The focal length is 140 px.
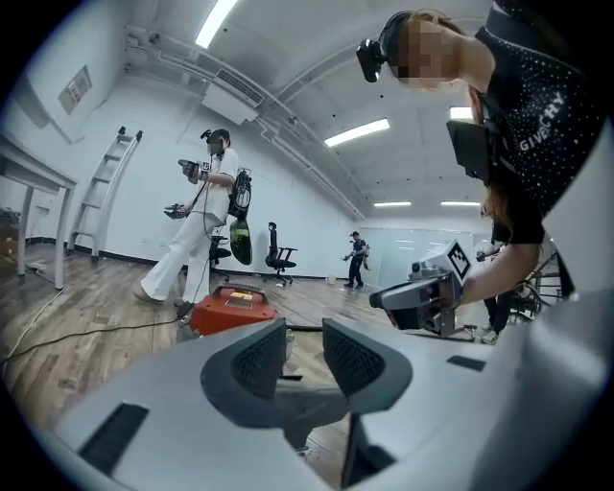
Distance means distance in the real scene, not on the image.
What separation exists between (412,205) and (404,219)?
0.685 meters

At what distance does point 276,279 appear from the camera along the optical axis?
3239 mm

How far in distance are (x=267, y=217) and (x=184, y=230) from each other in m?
2.482

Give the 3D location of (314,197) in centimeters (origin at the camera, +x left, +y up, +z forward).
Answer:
(-21.9, 154.0, 440.4)

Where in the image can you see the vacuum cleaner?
(230, 309)

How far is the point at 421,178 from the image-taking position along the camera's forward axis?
387.4 cm

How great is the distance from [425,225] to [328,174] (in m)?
4.200

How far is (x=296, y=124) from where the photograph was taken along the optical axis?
2.874 metres

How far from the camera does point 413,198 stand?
5155 millimetres

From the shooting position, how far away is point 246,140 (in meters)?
2.622

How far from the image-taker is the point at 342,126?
9.340 feet

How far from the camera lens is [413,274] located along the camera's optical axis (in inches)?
9.46

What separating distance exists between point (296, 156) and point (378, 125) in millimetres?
1909

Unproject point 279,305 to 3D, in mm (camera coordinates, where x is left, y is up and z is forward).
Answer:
(332, -720, 1661)

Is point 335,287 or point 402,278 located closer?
point 335,287

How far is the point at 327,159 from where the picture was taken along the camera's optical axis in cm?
411.3

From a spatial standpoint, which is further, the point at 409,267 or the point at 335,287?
the point at 409,267

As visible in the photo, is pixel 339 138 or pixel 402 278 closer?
pixel 339 138
